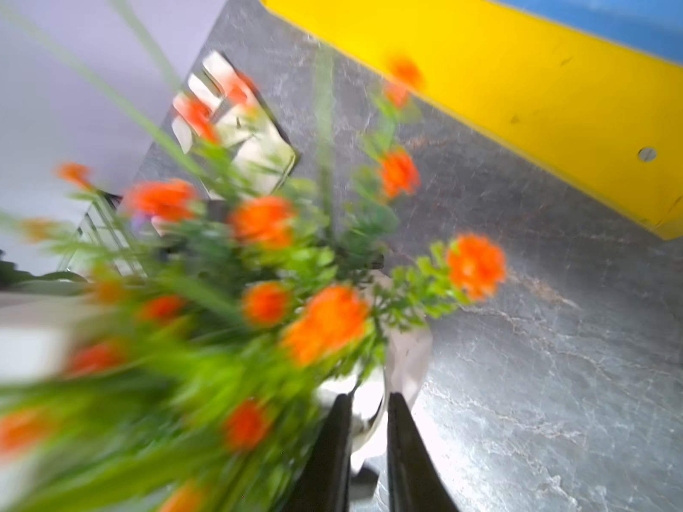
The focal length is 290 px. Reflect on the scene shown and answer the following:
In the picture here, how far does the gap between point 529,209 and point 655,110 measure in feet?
0.310

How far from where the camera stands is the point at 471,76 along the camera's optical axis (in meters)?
0.240

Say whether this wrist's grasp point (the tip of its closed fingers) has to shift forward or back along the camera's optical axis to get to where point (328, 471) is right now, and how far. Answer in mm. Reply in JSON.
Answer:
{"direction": "back", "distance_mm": 31}

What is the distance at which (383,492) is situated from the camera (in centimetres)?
24.5

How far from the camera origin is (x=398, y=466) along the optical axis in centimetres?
6.7

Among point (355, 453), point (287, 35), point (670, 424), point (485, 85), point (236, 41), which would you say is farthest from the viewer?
point (236, 41)

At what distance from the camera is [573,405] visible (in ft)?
0.621

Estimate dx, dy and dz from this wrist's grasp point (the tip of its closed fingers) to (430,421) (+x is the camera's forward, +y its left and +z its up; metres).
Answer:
(0.138, -0.066, -0.079)

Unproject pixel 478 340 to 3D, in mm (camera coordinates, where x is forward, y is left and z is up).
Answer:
(223, -111, -63)

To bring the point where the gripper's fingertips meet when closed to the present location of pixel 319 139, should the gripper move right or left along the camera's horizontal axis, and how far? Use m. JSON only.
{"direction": "left", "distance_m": 0.032}

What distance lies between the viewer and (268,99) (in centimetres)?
37.1

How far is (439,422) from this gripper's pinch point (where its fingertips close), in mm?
171

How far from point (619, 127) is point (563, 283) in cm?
10.9

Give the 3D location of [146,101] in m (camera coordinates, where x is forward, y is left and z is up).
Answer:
(0.472, 0.302, 0.226)

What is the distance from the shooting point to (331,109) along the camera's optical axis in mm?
322

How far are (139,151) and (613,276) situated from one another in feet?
2.126

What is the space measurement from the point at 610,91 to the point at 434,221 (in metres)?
0.150

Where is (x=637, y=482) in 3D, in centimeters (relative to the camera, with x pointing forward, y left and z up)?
(16.9, -18.9, -13.4)

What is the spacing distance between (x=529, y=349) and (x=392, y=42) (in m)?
0.292

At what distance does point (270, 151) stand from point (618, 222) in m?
0.336

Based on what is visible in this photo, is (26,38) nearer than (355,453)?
No

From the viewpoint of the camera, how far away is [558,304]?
199 millimetres

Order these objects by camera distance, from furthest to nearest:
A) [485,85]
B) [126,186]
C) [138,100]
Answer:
[126,186], [138,100], [485,85]

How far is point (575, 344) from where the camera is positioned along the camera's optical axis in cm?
19.2

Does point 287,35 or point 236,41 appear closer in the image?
point 287,35

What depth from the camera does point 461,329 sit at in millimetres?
230
